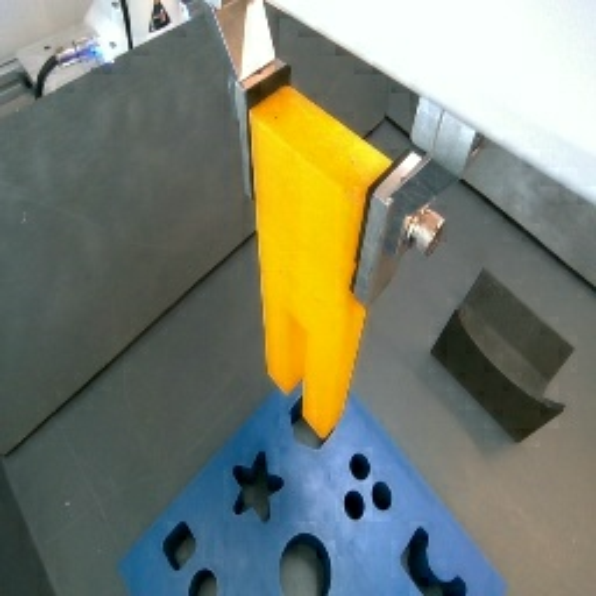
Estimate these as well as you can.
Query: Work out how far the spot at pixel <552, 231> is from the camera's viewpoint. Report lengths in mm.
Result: 512 mm
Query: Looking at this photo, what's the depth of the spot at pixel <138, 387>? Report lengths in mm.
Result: 402 mm
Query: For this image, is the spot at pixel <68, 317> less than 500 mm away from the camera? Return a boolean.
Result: true
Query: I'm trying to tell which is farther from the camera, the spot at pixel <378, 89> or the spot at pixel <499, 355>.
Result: the spot at pixel <378, 89>
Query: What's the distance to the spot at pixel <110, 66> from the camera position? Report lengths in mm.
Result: 382 mm
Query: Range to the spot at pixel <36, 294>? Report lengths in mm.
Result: 364 mm
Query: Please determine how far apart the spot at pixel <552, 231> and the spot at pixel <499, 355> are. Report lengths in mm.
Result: 188 mm
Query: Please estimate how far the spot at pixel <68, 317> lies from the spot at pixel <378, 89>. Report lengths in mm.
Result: 524 mm
